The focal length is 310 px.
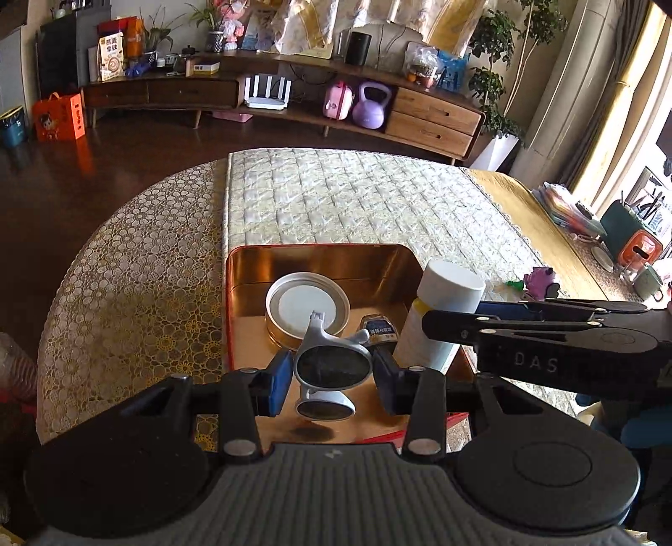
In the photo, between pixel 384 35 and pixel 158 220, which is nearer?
pixel 158 220

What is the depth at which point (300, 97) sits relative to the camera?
169.0 centimetres

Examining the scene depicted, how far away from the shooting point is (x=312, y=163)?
49.8 centimetres

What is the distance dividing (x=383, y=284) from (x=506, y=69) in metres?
1.82

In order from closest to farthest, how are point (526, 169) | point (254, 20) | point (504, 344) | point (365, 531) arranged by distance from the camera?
point (365, 531)
point (504, 344)
point (254, 20)
point (526, 169)

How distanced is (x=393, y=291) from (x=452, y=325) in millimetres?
170

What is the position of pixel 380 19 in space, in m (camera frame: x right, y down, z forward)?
(0.260, -1.406, 1.247)

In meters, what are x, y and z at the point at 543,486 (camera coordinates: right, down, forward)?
(0.041, 0.040, 0.041)

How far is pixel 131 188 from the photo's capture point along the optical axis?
1141mm

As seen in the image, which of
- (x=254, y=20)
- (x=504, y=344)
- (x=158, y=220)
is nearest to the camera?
(x=504, y=344)

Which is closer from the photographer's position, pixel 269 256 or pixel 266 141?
pixel 269 256

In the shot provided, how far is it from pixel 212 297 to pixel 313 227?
0.538 feet

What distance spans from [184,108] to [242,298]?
170.1 centimetres

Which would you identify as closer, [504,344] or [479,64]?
[504,344]

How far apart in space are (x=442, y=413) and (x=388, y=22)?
192.3cm

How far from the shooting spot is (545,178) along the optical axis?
152.0 cm

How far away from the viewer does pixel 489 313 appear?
0.20 metres

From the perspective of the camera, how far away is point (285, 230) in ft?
1.28

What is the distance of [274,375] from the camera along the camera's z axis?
103 millimetres

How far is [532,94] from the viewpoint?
1.36 meters

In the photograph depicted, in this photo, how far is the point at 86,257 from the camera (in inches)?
11.71

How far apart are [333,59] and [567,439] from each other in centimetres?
196.0

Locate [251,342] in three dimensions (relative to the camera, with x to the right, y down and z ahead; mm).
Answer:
(-72, 56, 272)
